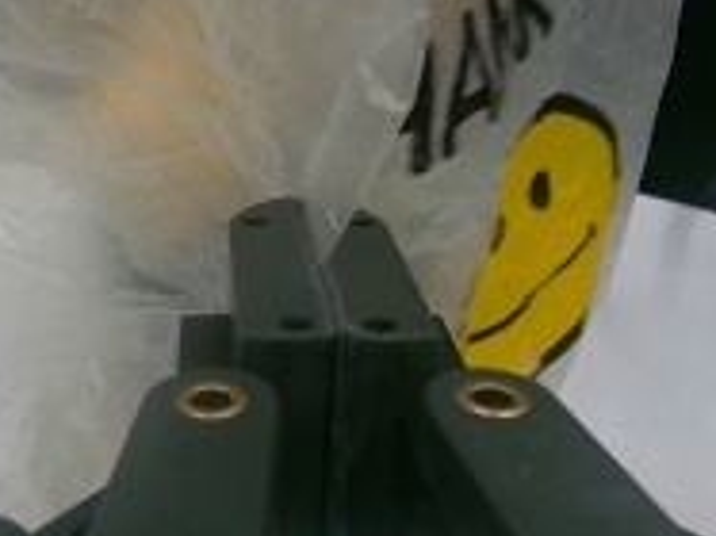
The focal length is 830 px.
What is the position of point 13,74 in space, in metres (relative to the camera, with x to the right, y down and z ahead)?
(-0.056, -0.031, 0.129)

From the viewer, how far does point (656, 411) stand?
357 mm

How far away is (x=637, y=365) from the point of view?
377 millimetres

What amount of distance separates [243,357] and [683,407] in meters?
0.316

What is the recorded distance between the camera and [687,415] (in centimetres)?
35.7

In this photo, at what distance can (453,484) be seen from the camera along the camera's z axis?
2.80 inches

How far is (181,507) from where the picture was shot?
0.062 metres

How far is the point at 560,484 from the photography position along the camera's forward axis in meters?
0.067

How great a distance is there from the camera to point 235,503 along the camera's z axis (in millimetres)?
63

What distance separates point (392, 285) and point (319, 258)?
12mm

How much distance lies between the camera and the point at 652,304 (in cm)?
41.5

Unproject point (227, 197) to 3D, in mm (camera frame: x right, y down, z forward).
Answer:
(-21, -11, 132)

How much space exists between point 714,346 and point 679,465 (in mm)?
81

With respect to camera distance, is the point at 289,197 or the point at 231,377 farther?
the point at 289,197

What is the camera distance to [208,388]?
0.078 m

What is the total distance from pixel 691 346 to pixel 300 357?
1.135 feet

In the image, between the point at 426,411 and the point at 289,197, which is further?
the point at 289,197

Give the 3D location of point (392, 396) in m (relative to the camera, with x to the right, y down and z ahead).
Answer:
(0.003, 0.013, 0.085)

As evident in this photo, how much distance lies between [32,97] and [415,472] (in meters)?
0.090

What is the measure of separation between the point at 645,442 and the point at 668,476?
0.056 ft
